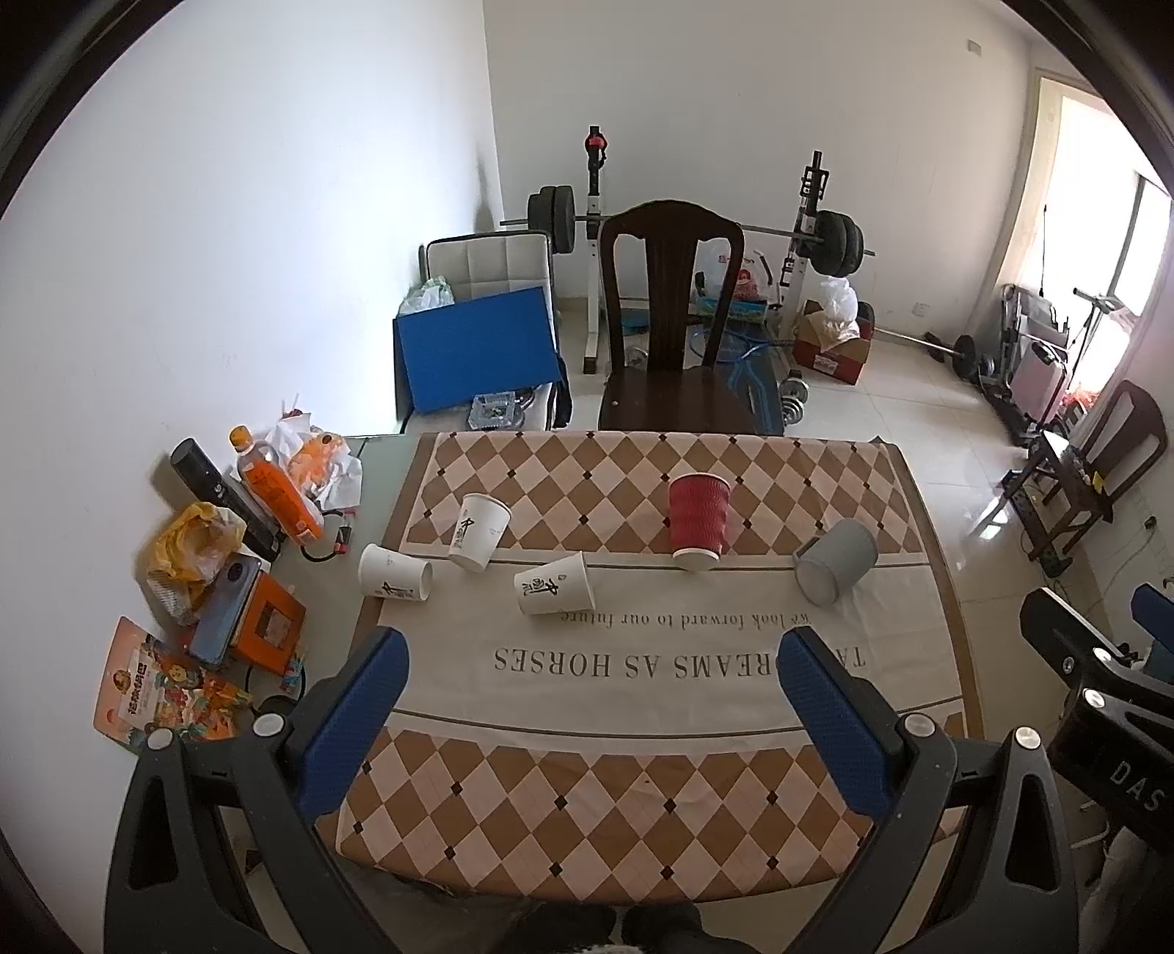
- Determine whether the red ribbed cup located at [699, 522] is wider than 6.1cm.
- yep
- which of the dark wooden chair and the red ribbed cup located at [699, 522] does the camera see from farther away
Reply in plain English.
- Comparing how far the dark wooden chair and the red ribbed cup located at [699, 522] are from the camera, the farther is the dark wooden chair.
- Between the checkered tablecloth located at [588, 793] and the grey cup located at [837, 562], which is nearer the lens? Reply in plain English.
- Weighing the grey cup located at [837, 562] against the checkered tablecloth for camera distance, the nearer is the checkered tablecloth.
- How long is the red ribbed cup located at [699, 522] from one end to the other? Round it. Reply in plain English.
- The actual length of the red ribbed cup located at [699, 522] is close to 13cm.
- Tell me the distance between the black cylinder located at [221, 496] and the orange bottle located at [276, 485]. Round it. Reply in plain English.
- The vector from the black cylinder to the orange bottle has a length of 9cm.
